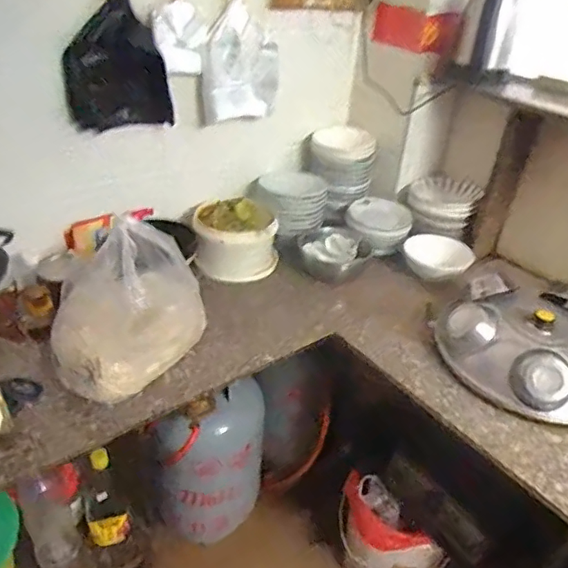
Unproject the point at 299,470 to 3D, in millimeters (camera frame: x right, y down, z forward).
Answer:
(45, 546, 1577)

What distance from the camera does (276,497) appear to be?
1.610m

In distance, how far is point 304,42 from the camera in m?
1.338

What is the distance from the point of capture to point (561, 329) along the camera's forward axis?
3.512ft

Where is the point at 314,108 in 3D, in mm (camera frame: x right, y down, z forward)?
(84, -492, 1515)

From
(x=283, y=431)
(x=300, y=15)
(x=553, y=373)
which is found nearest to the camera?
(x=553, y=373)

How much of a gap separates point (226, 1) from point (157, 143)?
0.352m

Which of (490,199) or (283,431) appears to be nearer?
(490,199)

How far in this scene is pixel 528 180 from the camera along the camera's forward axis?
4.472ft

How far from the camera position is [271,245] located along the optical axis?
1332 millimetres

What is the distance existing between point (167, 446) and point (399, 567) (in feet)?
2.178

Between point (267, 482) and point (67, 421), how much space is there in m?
0.833

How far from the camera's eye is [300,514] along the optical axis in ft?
5.154

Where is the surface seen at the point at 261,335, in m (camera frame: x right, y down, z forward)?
(-0.048, 0.111, 1.162)

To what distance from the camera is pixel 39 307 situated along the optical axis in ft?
3.834

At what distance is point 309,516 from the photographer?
156.0cm

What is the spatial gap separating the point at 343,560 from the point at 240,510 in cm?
30.3

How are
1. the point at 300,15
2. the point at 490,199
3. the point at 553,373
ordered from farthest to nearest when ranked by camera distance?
the point at 490,199
the point at 300,15
the point at 553,373

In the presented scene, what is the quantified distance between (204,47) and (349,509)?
3.872 ft

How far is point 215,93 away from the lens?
1.210 meters

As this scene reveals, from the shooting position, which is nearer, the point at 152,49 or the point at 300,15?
the point at 152,49

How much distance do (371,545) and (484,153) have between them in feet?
3.450

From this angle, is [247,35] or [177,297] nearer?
[177,297]
